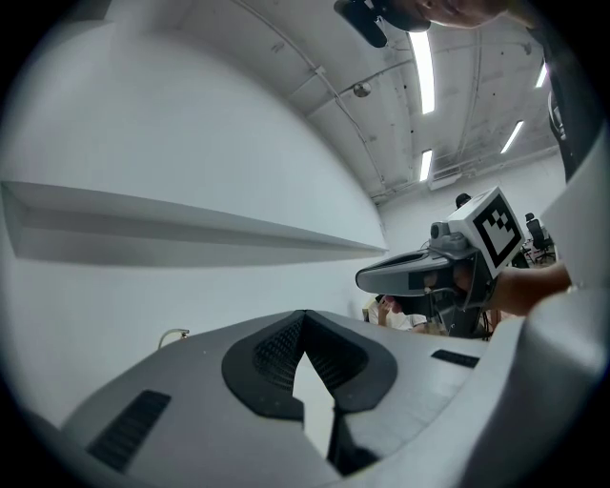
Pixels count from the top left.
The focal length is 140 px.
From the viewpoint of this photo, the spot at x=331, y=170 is 145.6 centimetres away.
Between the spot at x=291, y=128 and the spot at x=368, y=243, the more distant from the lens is the spot at x=368, y=243.
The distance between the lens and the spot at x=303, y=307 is 79.3 centimetres.
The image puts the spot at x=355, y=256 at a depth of 172.8 centimetres.
